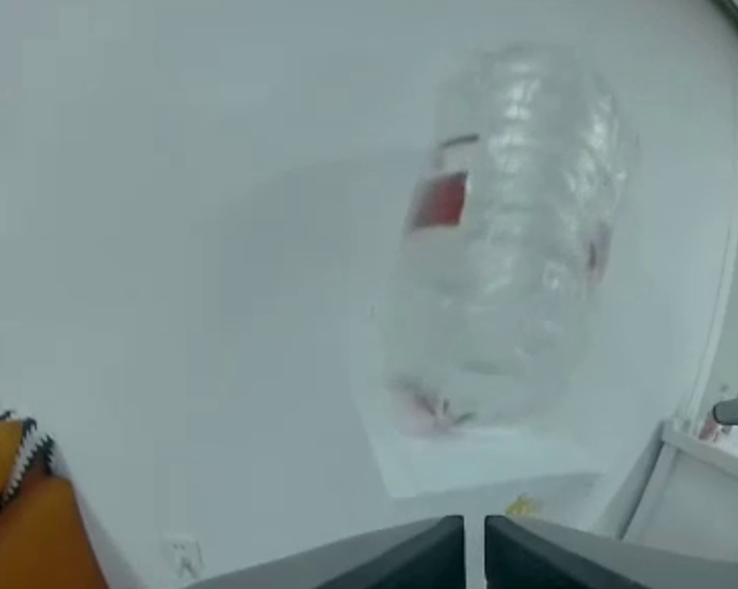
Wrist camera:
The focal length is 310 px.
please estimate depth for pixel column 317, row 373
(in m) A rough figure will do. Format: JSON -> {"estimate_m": 0.54}
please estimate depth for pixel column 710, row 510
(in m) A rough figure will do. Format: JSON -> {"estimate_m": 0.36}
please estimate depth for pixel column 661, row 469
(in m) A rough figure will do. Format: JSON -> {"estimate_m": 0.55}
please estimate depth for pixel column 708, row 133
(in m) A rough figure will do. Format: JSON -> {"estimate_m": 0.60}
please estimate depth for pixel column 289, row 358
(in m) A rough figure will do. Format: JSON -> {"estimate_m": 0.54}
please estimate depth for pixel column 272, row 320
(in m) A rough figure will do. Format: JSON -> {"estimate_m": 0.54}
